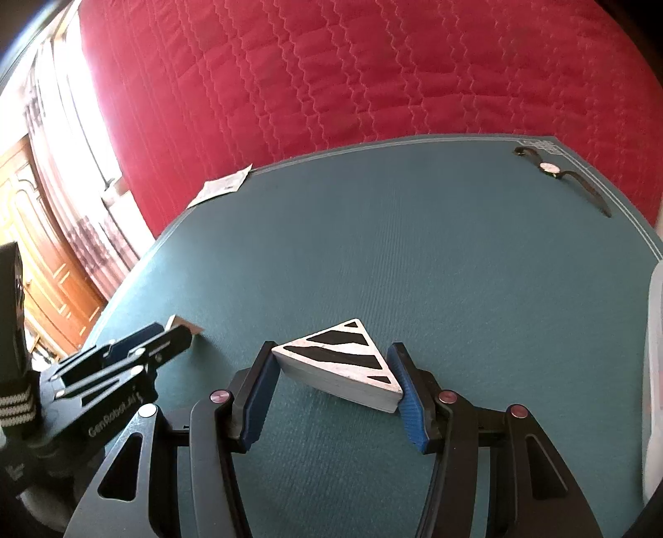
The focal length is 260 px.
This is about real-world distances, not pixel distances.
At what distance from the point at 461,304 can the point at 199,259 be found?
288 mm

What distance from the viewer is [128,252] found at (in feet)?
4.77

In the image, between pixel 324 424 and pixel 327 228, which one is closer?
pixel 324 424

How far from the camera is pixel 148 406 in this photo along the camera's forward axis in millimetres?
64

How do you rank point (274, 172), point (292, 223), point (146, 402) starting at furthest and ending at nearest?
1. point (274, 172)
2. point (292, 223)
3. point (146, 402)

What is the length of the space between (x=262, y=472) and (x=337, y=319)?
108mm

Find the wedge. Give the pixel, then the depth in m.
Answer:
(343, 364), 0.098 m

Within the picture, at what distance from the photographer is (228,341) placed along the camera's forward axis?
180 millimetres

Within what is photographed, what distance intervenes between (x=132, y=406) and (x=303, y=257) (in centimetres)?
17.8

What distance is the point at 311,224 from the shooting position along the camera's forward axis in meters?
0.26

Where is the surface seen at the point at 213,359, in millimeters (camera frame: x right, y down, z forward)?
(-89, 59, 171)

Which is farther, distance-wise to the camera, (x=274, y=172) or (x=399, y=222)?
(x=274, y=172)

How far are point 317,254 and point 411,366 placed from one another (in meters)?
0.15

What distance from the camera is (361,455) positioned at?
0.10 metres

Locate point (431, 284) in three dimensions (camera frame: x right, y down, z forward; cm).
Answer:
(6.7, 0.3, 16.4)

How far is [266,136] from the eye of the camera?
0.46 m

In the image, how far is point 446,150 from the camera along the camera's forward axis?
1.044 feet

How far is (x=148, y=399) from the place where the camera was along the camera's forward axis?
3.52 inches
